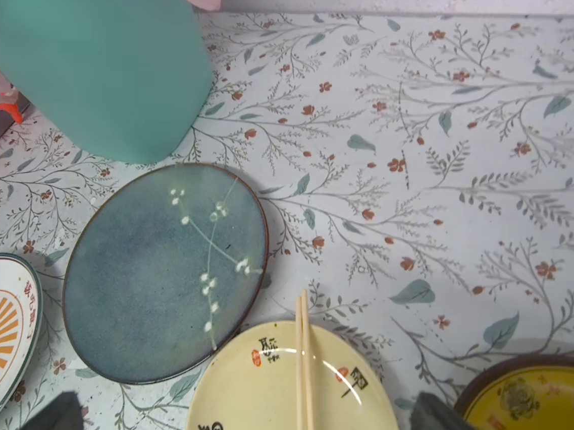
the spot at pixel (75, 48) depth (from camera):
0.283 m
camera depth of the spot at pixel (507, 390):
0.242 m
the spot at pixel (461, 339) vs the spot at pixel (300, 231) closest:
The spot at pixel (461, 339)
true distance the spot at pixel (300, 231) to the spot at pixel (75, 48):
0.259 m
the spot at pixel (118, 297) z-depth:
0.320 m
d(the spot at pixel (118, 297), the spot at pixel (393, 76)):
0.389 m
